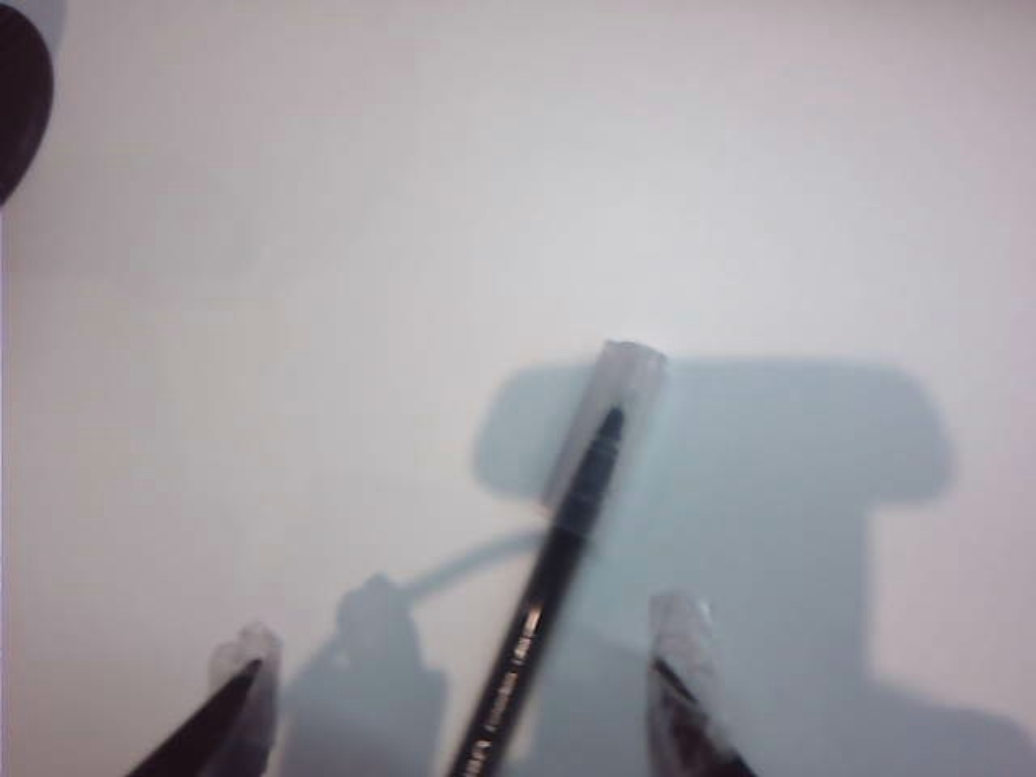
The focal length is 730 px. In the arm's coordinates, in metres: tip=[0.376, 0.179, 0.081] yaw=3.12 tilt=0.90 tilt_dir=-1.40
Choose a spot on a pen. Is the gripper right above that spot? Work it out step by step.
Pen: at (559, 552)
Spot straight below the gripper: (532, 663)
Gap right in the image ≈ 0.006 m
Gap up in the image ≈ 0.020 m
Image right, in the arm's axes = (cos(yaw), sin(yaw)) = (cos(3.12), sin(3.12)) = (-1.000, 0.022)
Image up, in the arm's axes = (-sin(yaw), cos(yaw)) = (-0.022, -1.000)
Move = gap right × image right + gap up × image up = 0.006 × (-1.000, 0.022) + 0.020 × (-0.022, -1.000) = (-0.006, -0.020) m
Goal = tip + move = (0.376, 0.179) + (-0.006, -0.020) = (0.370, 0.159) m
Distance to move = √((-0.006)² + (-0.020)²) = 0.021 m
Lined up (within 0.02 m)? 0.021 ≥ 0.02, so no
